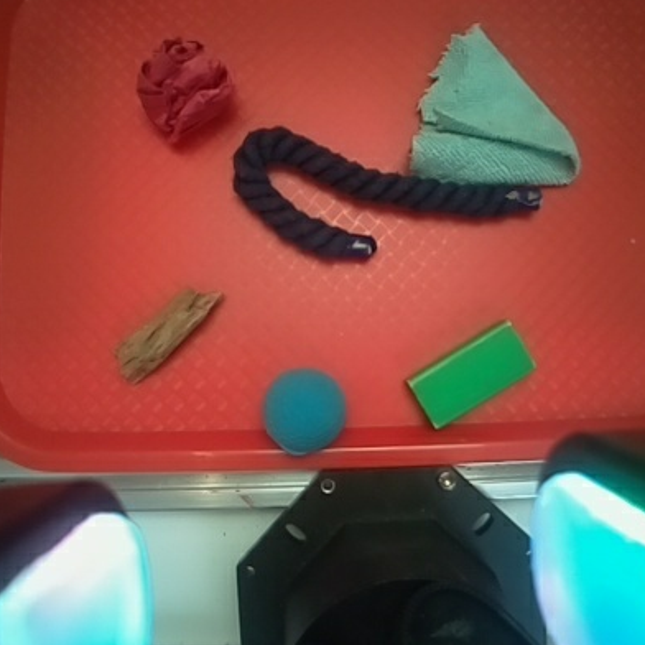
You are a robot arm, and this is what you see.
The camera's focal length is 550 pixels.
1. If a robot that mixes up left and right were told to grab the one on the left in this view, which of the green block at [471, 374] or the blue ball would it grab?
The green block.
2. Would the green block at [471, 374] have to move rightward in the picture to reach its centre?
No.
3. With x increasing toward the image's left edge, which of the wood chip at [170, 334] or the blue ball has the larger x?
The wood chip.
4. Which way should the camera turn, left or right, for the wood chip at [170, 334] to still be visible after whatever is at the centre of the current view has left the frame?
Left.
